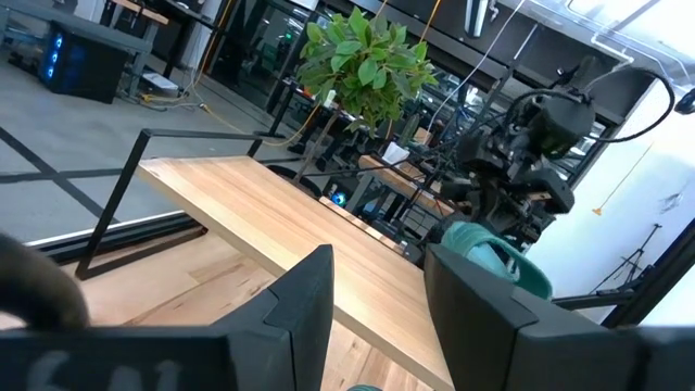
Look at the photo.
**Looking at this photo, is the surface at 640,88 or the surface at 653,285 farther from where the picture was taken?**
surface at 640,88

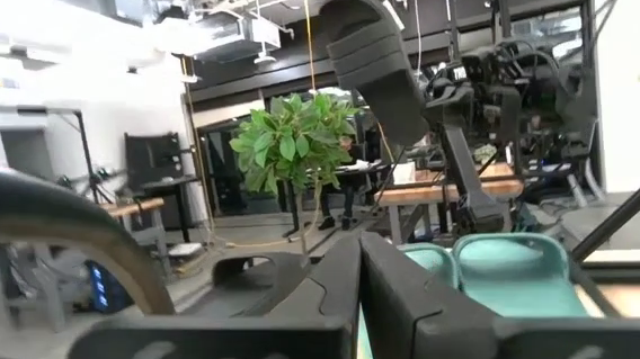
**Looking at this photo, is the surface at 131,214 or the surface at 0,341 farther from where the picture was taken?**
surface at 131,214

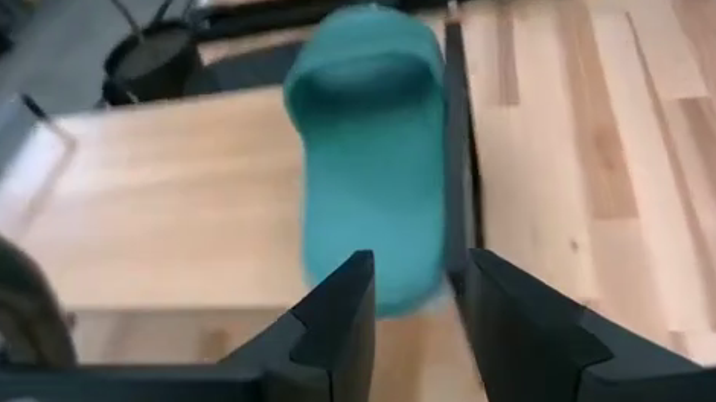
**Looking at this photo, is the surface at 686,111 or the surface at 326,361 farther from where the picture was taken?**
surface at 686,111

